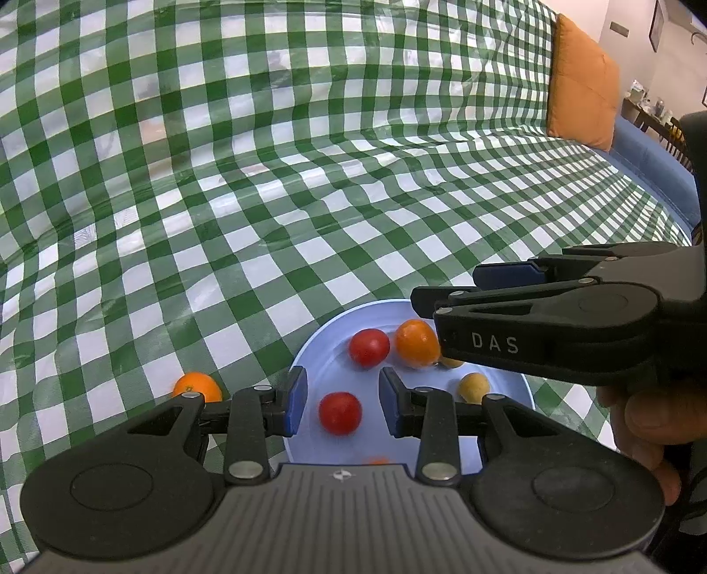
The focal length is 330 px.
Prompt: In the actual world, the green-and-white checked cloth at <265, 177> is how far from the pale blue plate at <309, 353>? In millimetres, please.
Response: ~268 millimetres.

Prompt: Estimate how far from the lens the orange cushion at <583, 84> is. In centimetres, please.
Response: ~67.6 centimetres.

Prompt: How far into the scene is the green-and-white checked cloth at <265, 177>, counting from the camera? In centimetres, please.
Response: ~40.7 centimetres.

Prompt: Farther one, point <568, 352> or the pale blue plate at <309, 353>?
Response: The pale blue plate at <309, 353>.

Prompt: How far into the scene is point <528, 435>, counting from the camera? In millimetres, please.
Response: ~73 millimetres.

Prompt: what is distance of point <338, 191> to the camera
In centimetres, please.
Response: ~40.9 centimetres.

